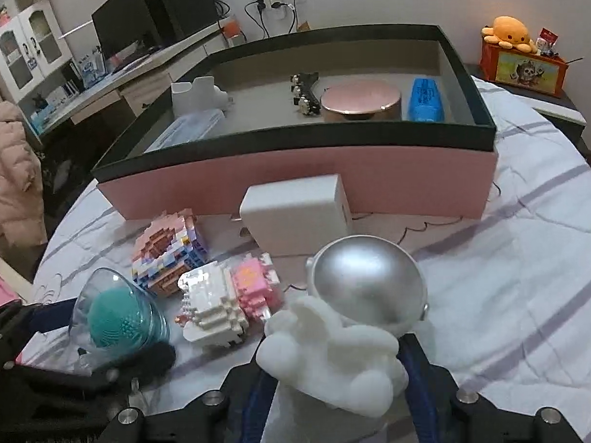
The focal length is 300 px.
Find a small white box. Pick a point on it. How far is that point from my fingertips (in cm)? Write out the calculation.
Where the fingertips would meet: pixel (339, 349), depth ≈ 12.9 cm
Small white box: pixel (290, 218), depth ≈ 14.0 cm
Ahead = object depth − fingertip depth = 14.0 − 12.9 = 1.1 cm
Right of the fingertips ≈ -2.3 cm
Down from the fingertips ≈ -6.0 cm
Distance = √(ahead² + right² + down²) = √(1.1² + (-2.3)² + (-6.0)²) = 6.5 cm
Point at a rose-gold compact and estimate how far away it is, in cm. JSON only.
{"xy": [360, 100], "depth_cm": 14.2}
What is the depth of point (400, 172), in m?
0.141
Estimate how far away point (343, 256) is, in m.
0.111
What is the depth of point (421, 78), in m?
0.234
